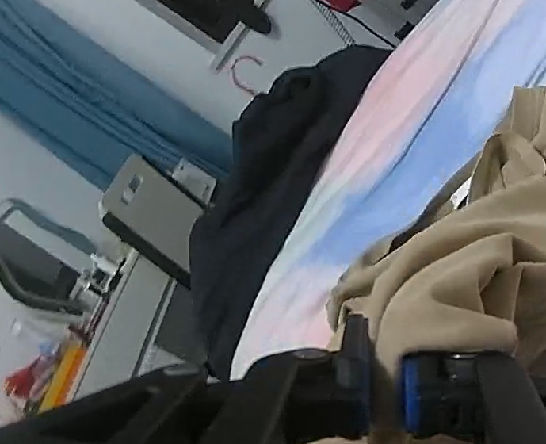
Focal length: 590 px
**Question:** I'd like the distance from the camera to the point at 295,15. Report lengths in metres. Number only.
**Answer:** 2.01

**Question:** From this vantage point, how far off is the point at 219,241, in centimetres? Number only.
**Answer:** 88

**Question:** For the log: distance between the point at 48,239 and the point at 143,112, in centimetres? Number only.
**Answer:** 65

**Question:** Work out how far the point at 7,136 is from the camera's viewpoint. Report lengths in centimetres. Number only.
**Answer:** 250

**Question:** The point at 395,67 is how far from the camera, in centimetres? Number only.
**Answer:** 82

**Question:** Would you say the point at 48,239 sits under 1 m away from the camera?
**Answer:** no

